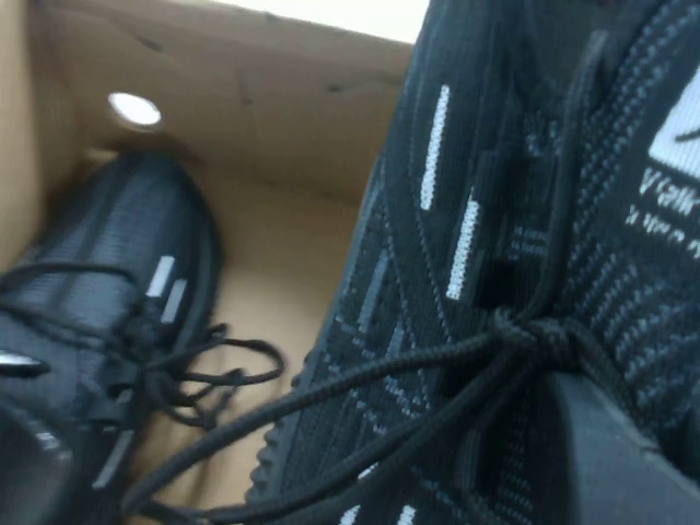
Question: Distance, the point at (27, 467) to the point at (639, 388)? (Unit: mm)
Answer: 219 mm.

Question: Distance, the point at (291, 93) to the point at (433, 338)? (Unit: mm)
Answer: 224 mm.

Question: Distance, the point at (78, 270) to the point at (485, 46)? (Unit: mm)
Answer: 226 mm.

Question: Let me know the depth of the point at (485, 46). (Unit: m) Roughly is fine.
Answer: 0.14 m.

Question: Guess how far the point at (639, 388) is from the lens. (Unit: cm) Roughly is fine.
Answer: 10 cm.

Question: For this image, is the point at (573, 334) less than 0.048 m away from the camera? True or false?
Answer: False.

